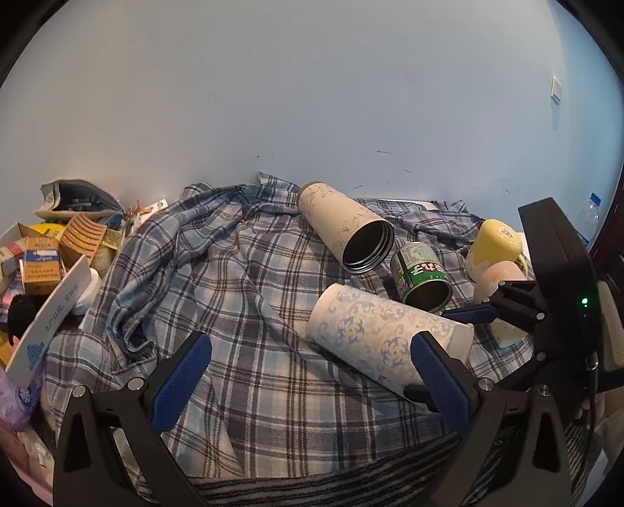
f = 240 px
The Euclidean distance from the open green can at (421, 277) to the spot at pixel (447, 416) measures 19.1 cm.
The cup at (374, 335) lies at a distance from the yellow mug at (493, 243) of about 26.5 cm.
The direct distance between the spot at pixel (175, 261) and the spot at pixel (172, 218) works out to 6.1 cm.
Of the spot at pixel (219, 446) and the spot at pixel (175, 261), the shallower in depth is the spot at pixel (219, 446).
distance from the cream thermos at (343, 226) to the spot at pixel (219, 446) is roughly 26.4 cm
